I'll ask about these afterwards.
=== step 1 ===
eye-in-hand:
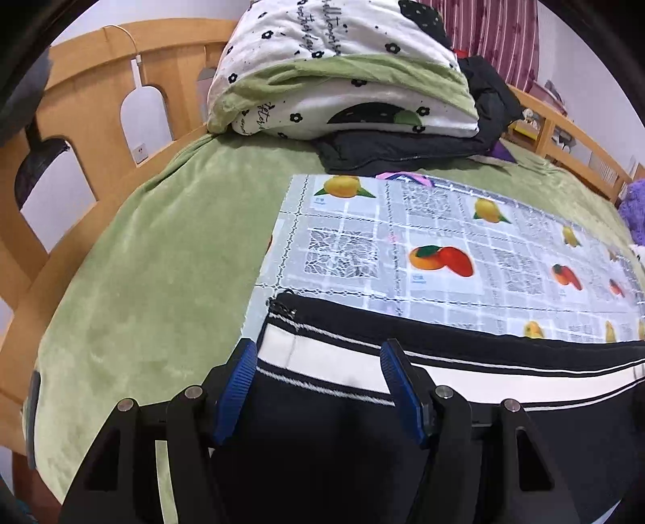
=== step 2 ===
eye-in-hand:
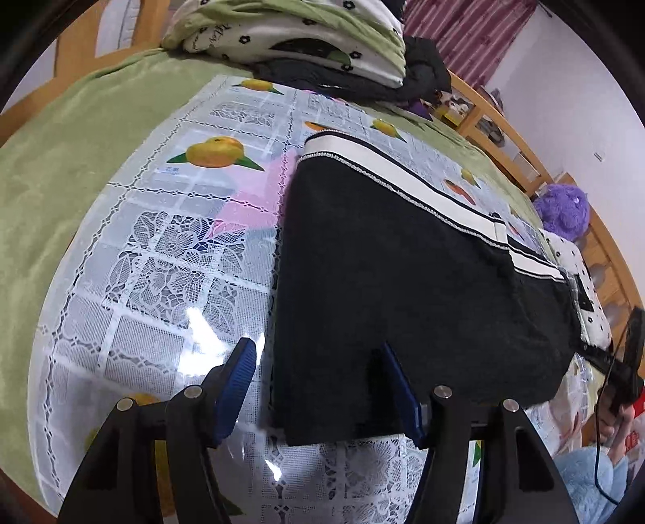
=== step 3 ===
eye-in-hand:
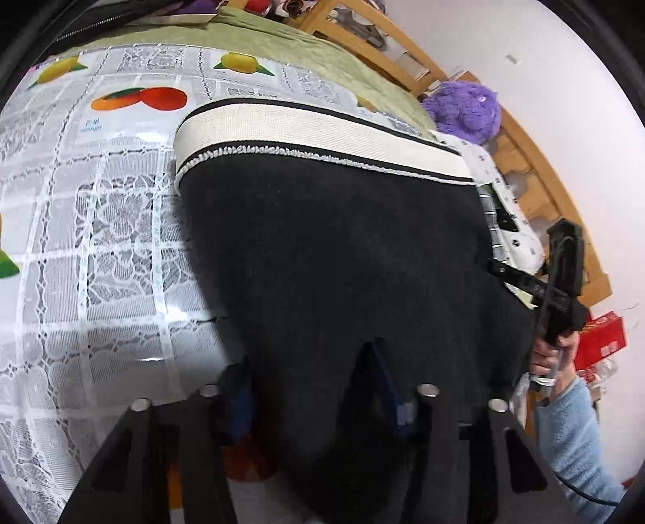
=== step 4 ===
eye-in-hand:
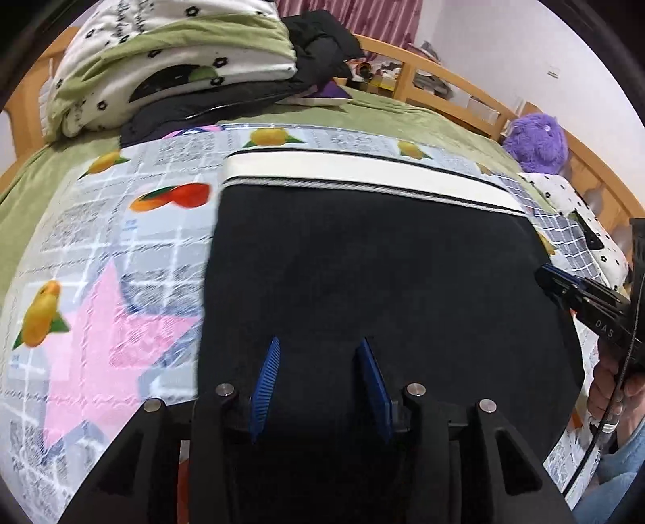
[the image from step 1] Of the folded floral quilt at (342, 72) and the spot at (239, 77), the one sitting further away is the spot at (239, 77).
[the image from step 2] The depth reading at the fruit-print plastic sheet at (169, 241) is 13 centimeters.
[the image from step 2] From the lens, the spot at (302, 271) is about 14 centimeters away.
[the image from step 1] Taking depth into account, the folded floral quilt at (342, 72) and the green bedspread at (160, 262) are 42 centimeters apart.
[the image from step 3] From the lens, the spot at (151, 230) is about 10 centimeters away.
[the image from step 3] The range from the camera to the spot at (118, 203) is 10 centimeters.
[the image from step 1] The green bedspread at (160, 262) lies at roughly 27 centimeters from the camera.
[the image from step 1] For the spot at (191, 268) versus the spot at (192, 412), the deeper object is the spot at (191, 268).
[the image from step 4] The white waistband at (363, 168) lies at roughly 17 centimeters from the camera.
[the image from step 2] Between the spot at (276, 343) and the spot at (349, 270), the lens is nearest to the spot at (276, 343).
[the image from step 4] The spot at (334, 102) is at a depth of 49 centimeters.
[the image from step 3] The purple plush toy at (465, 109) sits 77 centimeters from the camera.
